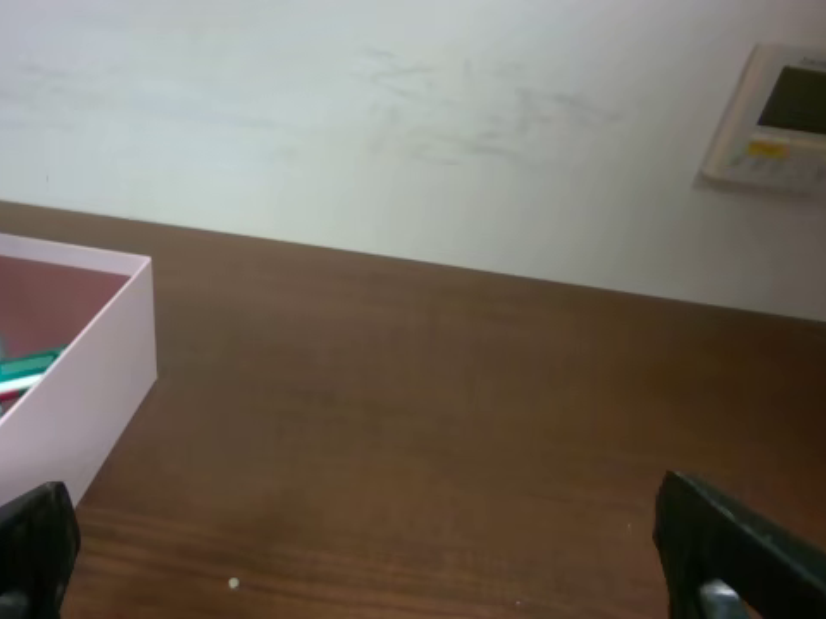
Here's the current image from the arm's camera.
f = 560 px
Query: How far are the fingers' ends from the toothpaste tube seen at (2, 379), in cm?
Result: From the fingertips, the distance to the toothpaste tube seen at (2, 379) comes to 31.5 cm.
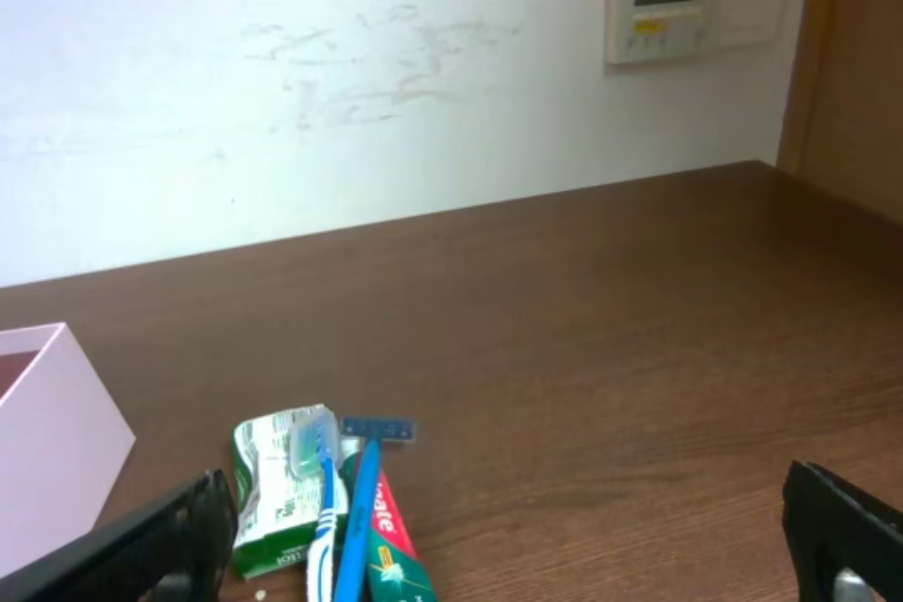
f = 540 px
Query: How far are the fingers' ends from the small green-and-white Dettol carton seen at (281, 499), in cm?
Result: From the fingertips, the distance to the small green-and-white Dettol carton seen at (281, 499) comes to 21.2 cm.
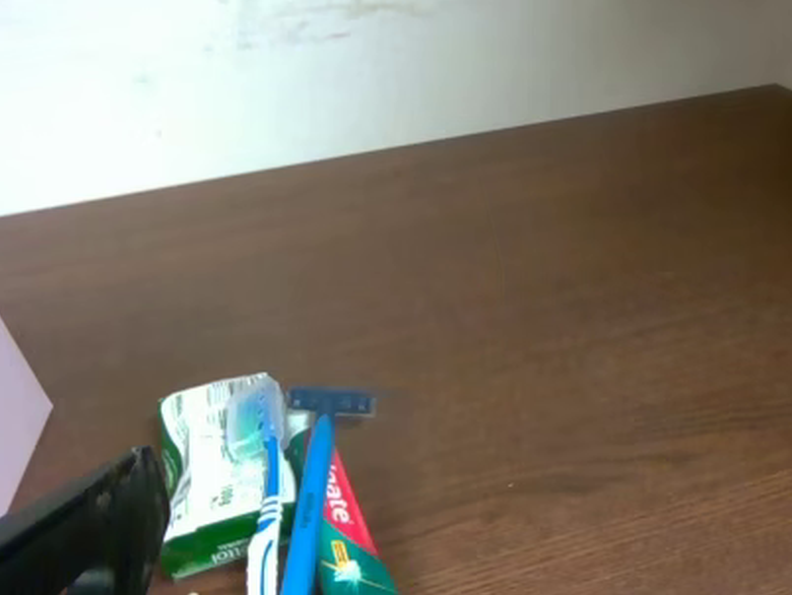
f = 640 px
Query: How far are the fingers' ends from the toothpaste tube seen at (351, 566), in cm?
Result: From the fingertips, the distance to the toothpaste tube seen at (351, 566) comes to 18.2 cm.
